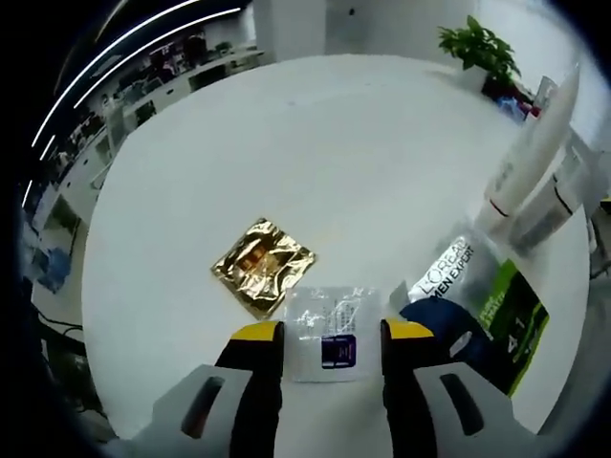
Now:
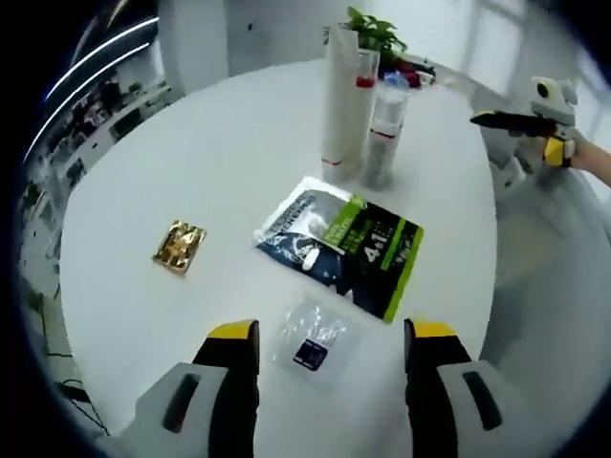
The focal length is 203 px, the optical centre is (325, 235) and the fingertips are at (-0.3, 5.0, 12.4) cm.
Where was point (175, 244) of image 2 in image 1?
[257, 261]
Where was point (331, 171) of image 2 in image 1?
[494, 220]
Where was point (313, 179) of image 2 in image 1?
[467, 220]
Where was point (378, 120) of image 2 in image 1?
[568, 189]
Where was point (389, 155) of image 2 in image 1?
[556, 228]
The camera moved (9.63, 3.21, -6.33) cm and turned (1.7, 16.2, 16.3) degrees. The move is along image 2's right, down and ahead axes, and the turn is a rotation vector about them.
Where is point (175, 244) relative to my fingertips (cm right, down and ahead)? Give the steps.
Match in image 1: (257, 261)
Lens distortion: large, but it mostly cancels out here
With the camera's turn undone = (257, 261) rotated by (-1.7, -16.2, -16.3) degrees = (198, 301)
Disparity in y = 301 - 244 = 57 px
Pixels from centre = 301 - 235 = 66 px
Depth = (focal length · move down - pixels from centre · move ahead) / disparity = (203 · 3.21 - 66 · (-6.33)) / 57 = (651.63 - (-417.78)) / 57 = 1069.41 / 57 = 18.8 cm
Right of the camera ≈ -17.5 cm
Down from the camera ≈ 1.1 cm
From the fingertips = (right, down, depth) - fingertips = (-17.5, 1.1, 18.8) - (-0.3, 5.0, 12.4) = (-17.2, -3.9, 6.4) cm
Would the fingertips close on that exact spot? no
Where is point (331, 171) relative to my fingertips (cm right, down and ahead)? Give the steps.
Match in image 1: (494, 220)
Lens distortion: too large to triangulate
Depth by eye ≈ 24.0 cm
Right of the camera ≈ 0.7 cm
Down from the camera ≈ -7.8 cm
From the fingertips = (right, down, depth) - fingertips = (0.7, -7.8, 24.0) - (-0.3, 5.0, 12.4) = (1.0, -12.8, 11.6) cm
Would the fingertips close on that exact spot? no
